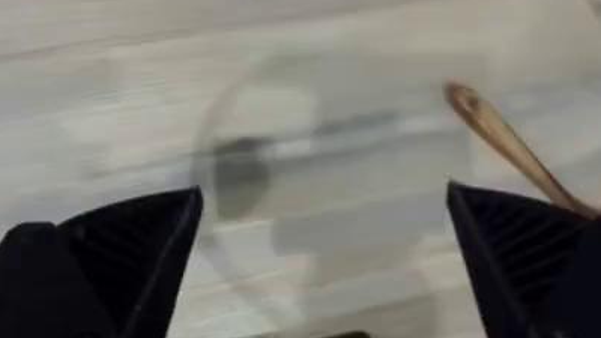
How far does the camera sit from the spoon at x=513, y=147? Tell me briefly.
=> Depth: 42.2 centimeters.
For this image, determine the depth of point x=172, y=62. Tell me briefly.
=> 39.1 centimeters.
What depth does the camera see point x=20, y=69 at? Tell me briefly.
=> Roughly 37.9 centimeters from the viewpoint.
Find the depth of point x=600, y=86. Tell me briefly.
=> Somewhere near 43.2 centimeters.
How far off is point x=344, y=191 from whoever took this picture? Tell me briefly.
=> Looks like 41.6 centimeters.
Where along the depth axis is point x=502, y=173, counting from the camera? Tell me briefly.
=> About 43.0 centimeters from the camera.
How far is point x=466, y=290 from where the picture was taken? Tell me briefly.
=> Estimated at 43.6 centimeters.
